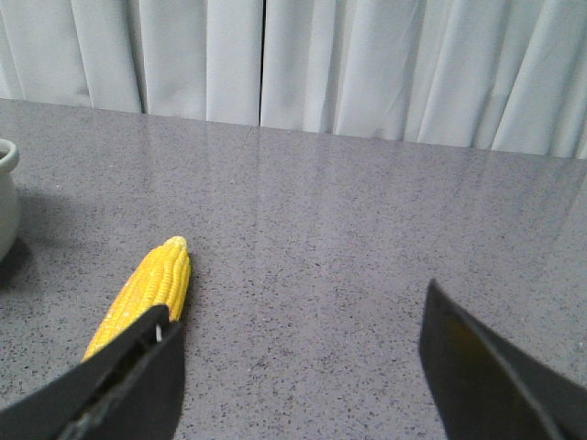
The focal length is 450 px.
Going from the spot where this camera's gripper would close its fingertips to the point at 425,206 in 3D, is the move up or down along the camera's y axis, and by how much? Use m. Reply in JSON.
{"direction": "up", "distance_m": 0.035}

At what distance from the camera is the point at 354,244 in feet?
1.598

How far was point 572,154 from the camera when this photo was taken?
2.492 ft

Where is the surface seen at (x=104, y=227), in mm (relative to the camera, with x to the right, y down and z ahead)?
(-196, 19, 476)

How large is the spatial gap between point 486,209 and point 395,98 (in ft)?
0.797

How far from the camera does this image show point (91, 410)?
71 millimetres

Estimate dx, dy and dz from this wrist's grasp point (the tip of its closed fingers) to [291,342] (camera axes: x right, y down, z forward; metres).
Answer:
(-0.003, 0.075, 0.247)

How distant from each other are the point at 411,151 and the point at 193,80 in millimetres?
368

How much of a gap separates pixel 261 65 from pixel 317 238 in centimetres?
34.6

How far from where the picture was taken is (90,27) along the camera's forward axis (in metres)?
0.686

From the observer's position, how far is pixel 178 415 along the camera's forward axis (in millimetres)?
113

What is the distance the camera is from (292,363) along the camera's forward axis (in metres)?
0.346

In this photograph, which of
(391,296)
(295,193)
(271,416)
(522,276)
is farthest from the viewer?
(295,193)

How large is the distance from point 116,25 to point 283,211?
1.335ft

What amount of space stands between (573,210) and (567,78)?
0.225 m

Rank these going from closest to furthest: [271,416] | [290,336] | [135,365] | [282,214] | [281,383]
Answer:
1. [135,365]
2. [271,416]
3. [281,383]
4. [290,336]
5. [282,214]

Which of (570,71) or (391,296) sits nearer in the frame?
(391,296)

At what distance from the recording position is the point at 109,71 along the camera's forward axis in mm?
724

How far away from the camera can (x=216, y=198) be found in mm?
547

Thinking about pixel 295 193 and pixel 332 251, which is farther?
pixel 295 193

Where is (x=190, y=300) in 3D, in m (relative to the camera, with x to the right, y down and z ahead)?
(-0.088, 0.079, 0.395)

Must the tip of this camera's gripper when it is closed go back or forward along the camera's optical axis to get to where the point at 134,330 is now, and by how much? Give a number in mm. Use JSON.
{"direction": "back", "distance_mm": 20}

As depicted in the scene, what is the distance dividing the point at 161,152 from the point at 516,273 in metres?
0.474

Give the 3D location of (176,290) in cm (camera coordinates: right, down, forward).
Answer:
(-9.0, 6.3, 35.5)

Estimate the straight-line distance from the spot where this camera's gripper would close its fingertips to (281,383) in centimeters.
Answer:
23.3

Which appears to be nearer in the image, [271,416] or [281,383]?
[271,416]

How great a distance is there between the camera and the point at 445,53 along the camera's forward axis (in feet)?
2.229
